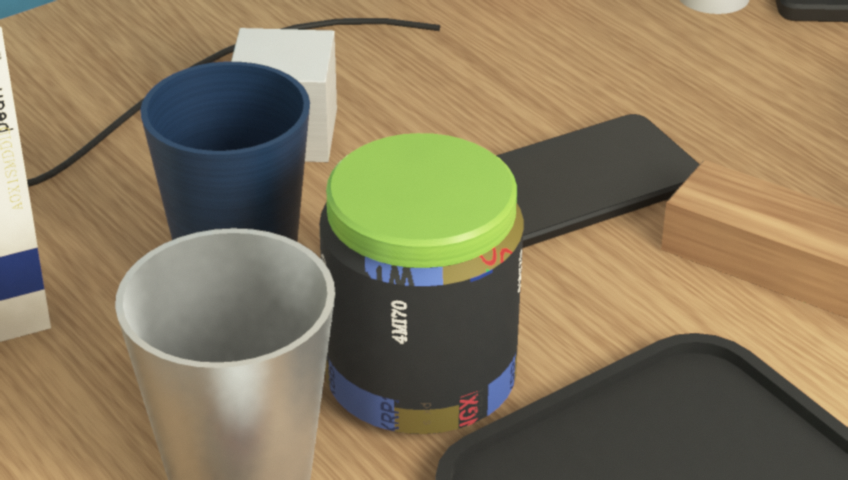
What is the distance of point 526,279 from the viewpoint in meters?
0.880

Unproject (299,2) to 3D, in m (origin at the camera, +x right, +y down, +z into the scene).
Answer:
(-0.077, -0.148, 1.096)

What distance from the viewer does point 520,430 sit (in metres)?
0.789

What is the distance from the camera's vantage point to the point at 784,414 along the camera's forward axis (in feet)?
2.622

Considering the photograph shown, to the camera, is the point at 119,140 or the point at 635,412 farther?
the point at 119,140

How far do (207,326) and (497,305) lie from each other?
0.412 ft

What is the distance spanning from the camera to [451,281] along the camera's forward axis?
73.4 centimetres

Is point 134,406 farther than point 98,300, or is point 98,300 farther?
point 98,300

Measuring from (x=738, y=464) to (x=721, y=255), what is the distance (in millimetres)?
139

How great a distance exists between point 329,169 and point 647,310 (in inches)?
7.83

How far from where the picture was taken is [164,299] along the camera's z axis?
0.742 meters

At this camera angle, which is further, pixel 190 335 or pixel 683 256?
pixel 683 256

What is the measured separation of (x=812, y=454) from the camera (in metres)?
0.779

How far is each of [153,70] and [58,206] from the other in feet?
0.452

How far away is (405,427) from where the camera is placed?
78.2cm

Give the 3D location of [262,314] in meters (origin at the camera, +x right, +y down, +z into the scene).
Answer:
(-0.070, 0.032, 0.760)

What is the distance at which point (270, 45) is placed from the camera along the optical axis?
0.956m
